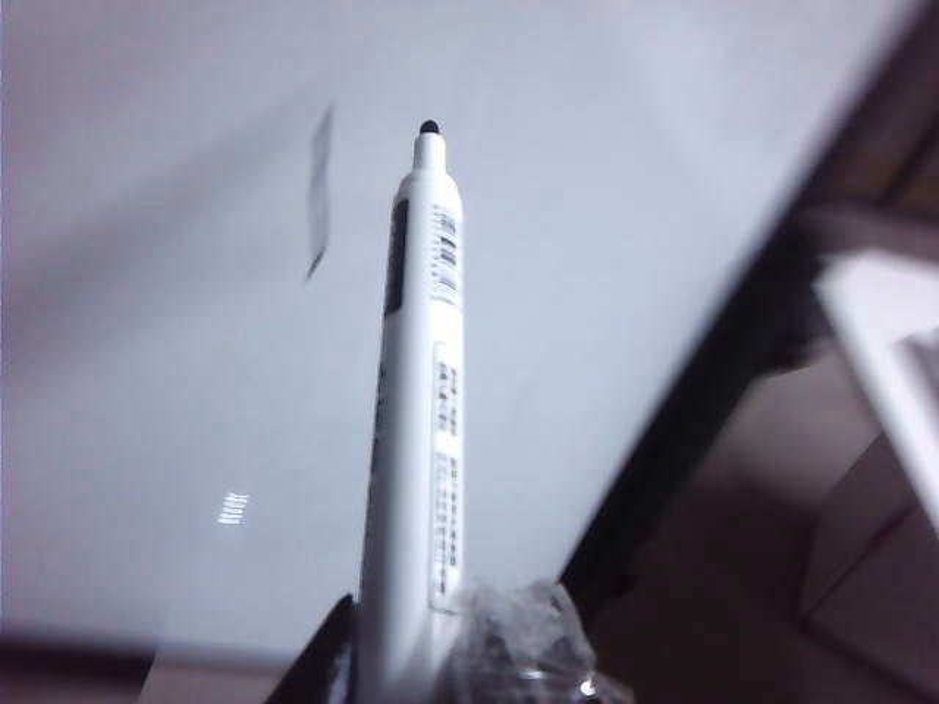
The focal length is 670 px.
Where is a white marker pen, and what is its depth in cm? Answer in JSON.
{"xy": [413, 565], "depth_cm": 8.6}
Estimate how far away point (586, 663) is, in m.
0.081
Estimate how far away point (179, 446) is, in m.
0.415
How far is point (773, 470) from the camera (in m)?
1.860
